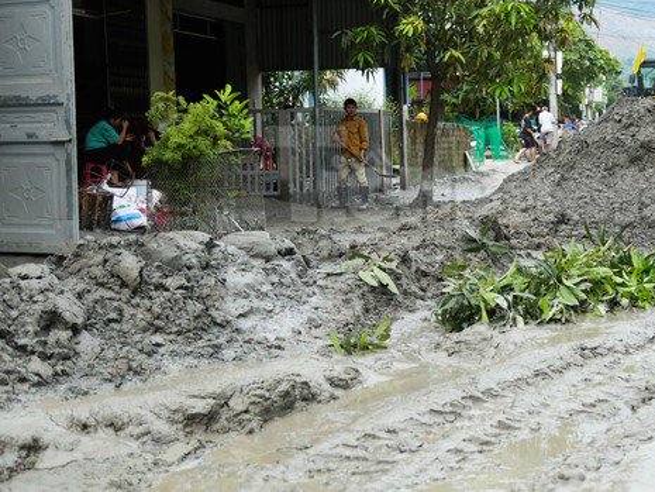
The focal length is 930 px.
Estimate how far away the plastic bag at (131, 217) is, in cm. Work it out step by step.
Edge pixels: (110, 218), (147, 218)
Actual size ≈ 35.5 cm
Apparent size = 147 - 110 = 37 px
Depth = focal length × actual size / apparent size = 930 × 35.5 / 37 = 892.3 cm
